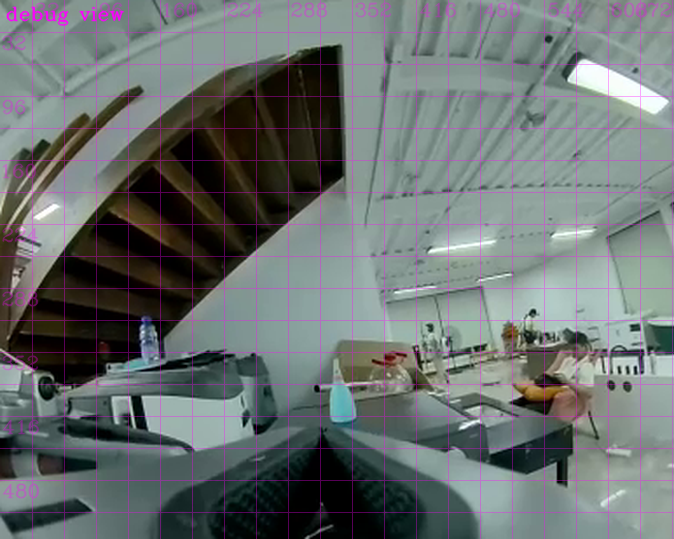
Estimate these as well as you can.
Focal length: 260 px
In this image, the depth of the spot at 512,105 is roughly 1.8 m.
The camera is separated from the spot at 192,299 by 2.0 m.
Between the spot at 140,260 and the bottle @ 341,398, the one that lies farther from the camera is the spot at 140,260.
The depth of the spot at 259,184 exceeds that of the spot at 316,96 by 0.3 m.
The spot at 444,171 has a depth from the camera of 2.7 m.
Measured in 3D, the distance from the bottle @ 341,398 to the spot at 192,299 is 1.7 m.
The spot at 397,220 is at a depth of 3.6 m.
